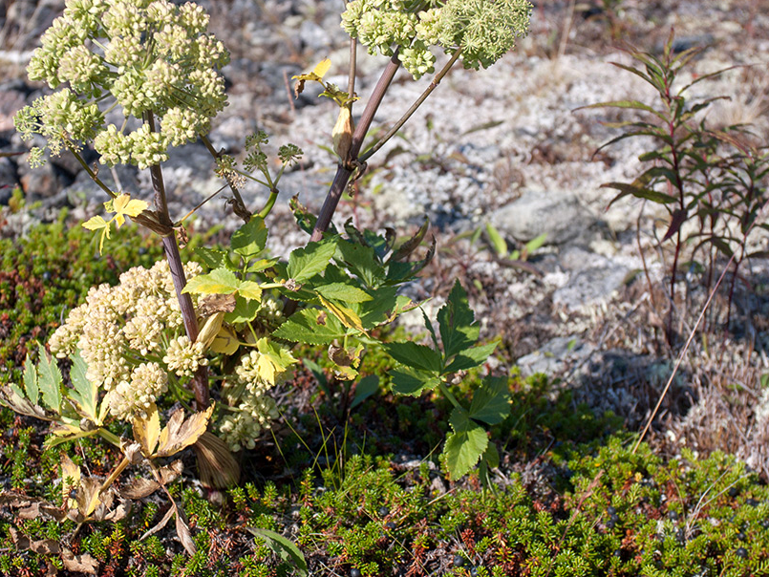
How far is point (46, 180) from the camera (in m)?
5.20
